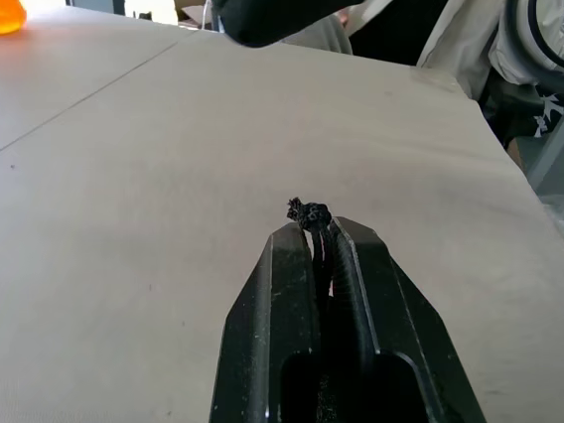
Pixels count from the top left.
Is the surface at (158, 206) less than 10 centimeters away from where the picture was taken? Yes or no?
No.
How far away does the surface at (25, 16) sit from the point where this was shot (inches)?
About 19.2 inches.
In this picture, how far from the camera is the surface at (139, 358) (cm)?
About 15.7 centimeters.
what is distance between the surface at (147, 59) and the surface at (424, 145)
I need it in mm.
About 331 millimeters.
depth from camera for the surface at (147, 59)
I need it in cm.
About 46.1 centimeters.
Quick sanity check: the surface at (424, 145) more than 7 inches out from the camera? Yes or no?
Yes.
